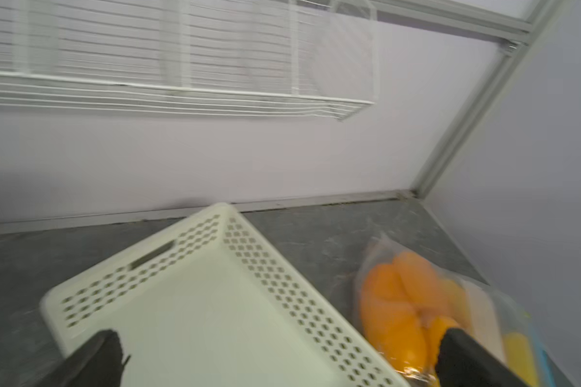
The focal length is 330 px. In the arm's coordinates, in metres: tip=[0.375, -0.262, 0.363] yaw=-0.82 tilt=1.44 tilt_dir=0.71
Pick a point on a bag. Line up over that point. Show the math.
Bag: pixel (396, 304)
Going straight down, the gripper lands: below the picture
Error right in the picture ~ 0.260 m
Error up in the picture ~ 0.228 m
Picture right, in the arm's axes = (cos(yaw), sin(yaw)) = (cos(-0.82), sin(-0.82)) = (0.682, -0.731)
Picture up, in the arm's axes = (-sin(yaw), cos(yaw)) = (0.731, 0.682)
Move = error right * picture right + error up * picture up = 0.260 * (0.682, -0.731) + 0.228 * (0.731, 0.682) = (0.344, -0.035) m
Target = tip + move = (0.375, -0.262) + (0.344, -0.035) = (0.719, -0.297) m
Length of the move = sqrt(0.344**2 + (-0.035)**2) = 0.346 m
Lined up already (within 0.02 m)? 0.346 >= 0.02, so no
